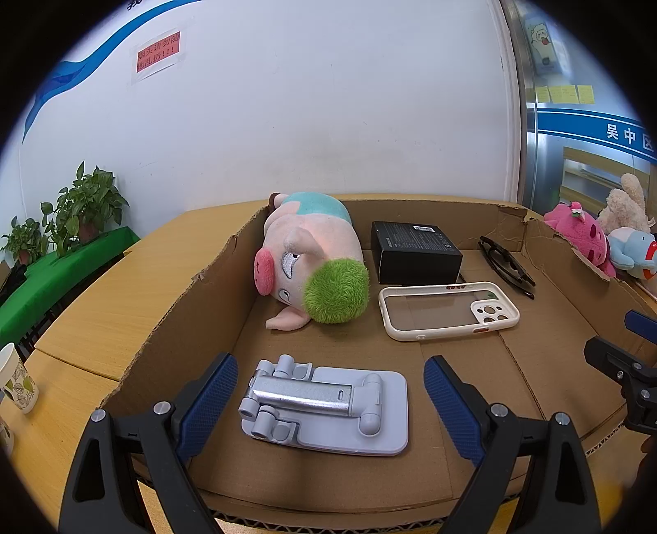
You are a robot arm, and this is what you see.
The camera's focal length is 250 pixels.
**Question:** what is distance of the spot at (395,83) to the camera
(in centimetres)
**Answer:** 63.3

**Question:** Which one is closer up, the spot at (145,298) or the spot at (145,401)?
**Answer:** spot at (145,401)

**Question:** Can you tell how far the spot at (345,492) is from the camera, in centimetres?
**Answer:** 10.8

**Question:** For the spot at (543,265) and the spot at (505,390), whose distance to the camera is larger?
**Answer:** spot at (543,265)

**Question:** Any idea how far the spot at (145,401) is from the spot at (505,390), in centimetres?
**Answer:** 24.3

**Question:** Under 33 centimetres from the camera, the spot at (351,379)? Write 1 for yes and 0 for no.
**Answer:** 1

